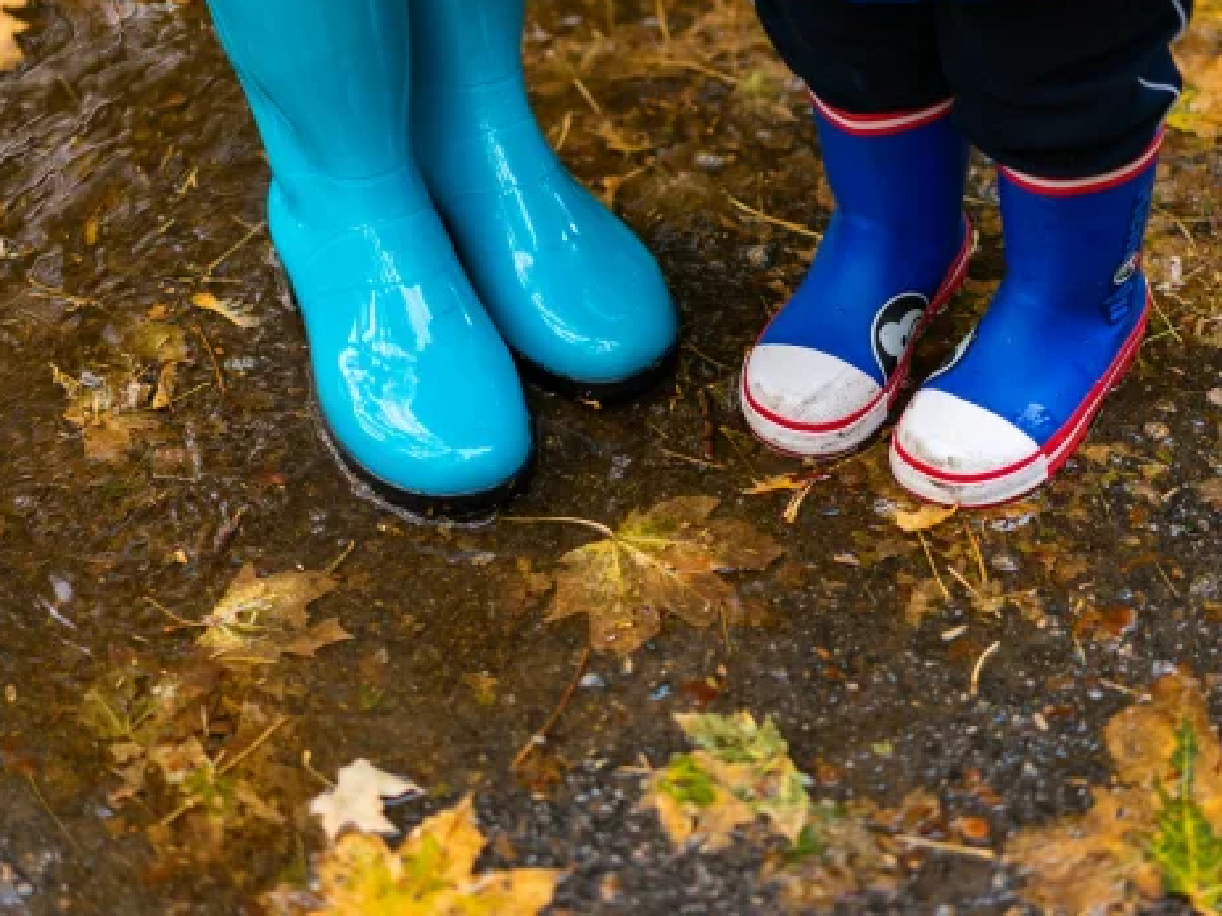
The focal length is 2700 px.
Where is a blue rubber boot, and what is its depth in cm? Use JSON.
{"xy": [352, 154], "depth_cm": 137.2}
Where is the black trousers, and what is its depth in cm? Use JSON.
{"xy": [1004, 62], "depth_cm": 124.1}
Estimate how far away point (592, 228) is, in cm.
145.1
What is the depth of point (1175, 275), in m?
1.530
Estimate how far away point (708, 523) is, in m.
1.397
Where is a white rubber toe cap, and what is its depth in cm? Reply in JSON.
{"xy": [964, 452], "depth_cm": 138.3}
